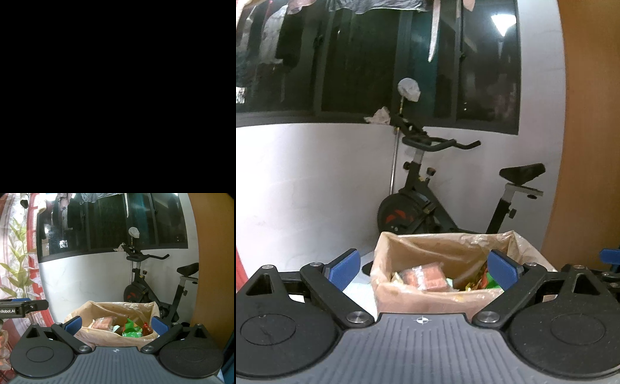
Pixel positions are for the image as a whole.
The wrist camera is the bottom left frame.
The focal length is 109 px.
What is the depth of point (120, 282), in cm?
185.8
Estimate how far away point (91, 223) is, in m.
1.505
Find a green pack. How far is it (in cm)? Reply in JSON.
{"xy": [131, 331], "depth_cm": 34.5}
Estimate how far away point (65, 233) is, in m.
1.312
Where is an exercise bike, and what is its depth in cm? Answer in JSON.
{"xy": [147, 290], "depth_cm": 140.1}
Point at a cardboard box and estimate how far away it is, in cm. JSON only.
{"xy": [105, 338], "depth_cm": 27.6}
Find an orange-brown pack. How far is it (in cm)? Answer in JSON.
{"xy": [104, 322], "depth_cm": 44.2}
